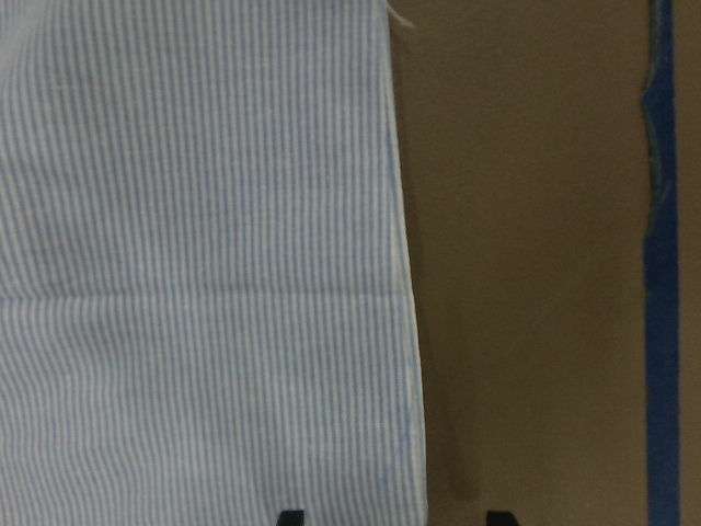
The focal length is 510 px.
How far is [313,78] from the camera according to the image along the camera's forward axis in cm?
14.4

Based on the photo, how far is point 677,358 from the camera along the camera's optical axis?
0.501 feet

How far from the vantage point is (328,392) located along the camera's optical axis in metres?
0.15

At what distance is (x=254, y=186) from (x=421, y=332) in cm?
6.6

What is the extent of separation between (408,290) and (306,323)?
32 mm

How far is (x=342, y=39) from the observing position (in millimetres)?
142

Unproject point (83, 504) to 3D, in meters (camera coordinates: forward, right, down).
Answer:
(0.161, -0.086, 0.078)

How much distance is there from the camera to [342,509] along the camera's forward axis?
0.524 ft

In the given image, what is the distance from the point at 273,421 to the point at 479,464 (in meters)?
0.07

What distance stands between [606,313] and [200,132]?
0.13m

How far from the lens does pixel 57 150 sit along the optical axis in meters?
0.14

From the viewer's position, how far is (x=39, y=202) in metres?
0.14

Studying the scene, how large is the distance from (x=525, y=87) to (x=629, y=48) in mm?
30

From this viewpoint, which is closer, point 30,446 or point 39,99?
point 39,99

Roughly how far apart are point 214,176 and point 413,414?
0.306ft

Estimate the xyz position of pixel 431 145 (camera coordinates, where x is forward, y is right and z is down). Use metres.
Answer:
(0.147, 0.023, -0.034)

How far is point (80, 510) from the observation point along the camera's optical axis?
0.16 m

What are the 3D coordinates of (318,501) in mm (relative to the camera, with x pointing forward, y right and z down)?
(160, -11, 76)

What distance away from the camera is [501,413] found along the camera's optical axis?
0.514ft
